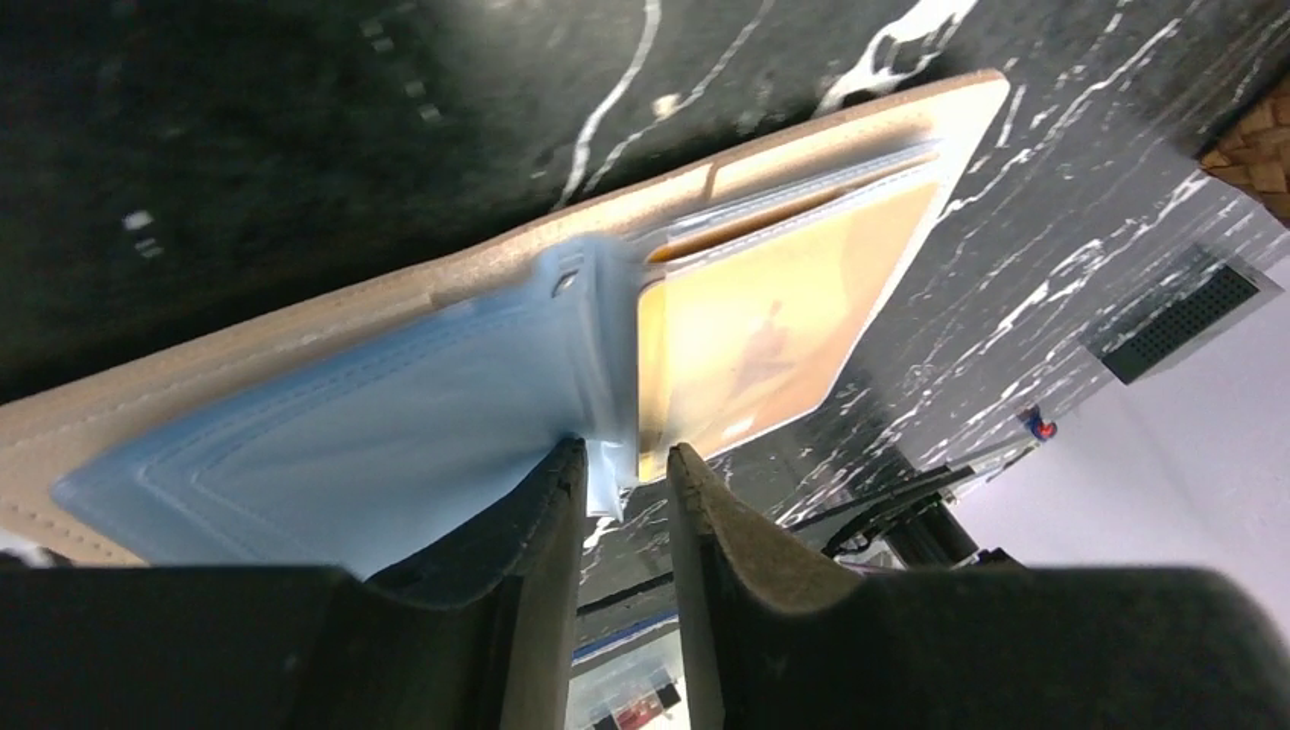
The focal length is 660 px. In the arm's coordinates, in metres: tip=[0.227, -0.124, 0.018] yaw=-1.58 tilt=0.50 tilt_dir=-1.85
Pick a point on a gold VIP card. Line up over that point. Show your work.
Gold VIP card: at (759, 304)
Going straight down, the gripper lands at: (621, 447)
Gap right in the image: about 0.031 m
Gap up in the image: about 0.034 m
Image right, in the arm's axes = (cos(yaw), sin(yaw)) = (cos(-1.58), sin(-1.58)) = (-0.009, -1.000)
Image up, in the arm's axes = (-sin(yaw), cos(yaw)) = (1.000, -0.009)
Move = gap right * image right + gap up * image up = 0.031 * (-0.009, -1.000) + 0.034 * (1.000, -0.009) = (0.034, -0.031) m
New position = tip + move = (0.227, -0.124) + (0.034, -0.031) = (0.261, -0.155) m
Length of the move = sqrt(0.034^2 + (-0.031)^2) = 0.046 m
Lined up before the move (within 0.02 m)? 0.046 >= 0.02, so no
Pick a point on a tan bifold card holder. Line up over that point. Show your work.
Tan bifold card holder: at (647, 326)
Going straight down, the gripper lands at: (621, 447)
Gap right in the image: about 0.006 m
Gap up in the image: about 0.043 m
Image right, in the arm's axes = (cos(yaw), sin(yaw)) = (cos(-1.58), sin(-1.58)) = (-0.009, -1.000)
Image up, in the arm's axes = (-sin(yaw), cos(yaw)) = (1.000, -0.009)
Move = gap right * image right + gap up * image up = 0.006 * (-0.009, -1.000) + 0.043 * (1.000, -0.009) = (0.043, -0.006) m
New position = tip + move = (0.227, -0.124) + (0.043, -0.006) = (0.270, -0.130) m
Length of the move = sqrt(0.043^2 + (-0.006)^2) = 0.043 m
Lined up before the move (within 0.02 m)? 0.043 >= 0.02, so no
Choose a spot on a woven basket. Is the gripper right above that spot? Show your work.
Woven basket: at (1248, 160)
Going straight down, the gripper lands at: (621, 447)
Gap right in the image: about 0.221 m
Gap up in the image: about -0.002 m
Image right, in the arm's axes = (cos(yaw), sin(yaw)) = (cos(-1.58), sin(-1.58)) = (-0.009, -1.000)
Image up, in the arm's axes = (-sin(yaw), cos(yaw)) = (1.000, -0.009)
Move = gap right * image right + gap up * image up = 0.221 * (-0.009, -1.000) + (-0.002) * (1.000, -0.009) = (-0.004, -0.221) m
New position = tip + move = (0.227, -0.124) + (-0.004, -0.221) = (0.223, -0.345) m
Length of the move = sqrt((-0.004)^2 + (-0.221)^2) = 0.221 m
Lined up (within 0.02 m)? 0.221 >= 0.02, so no
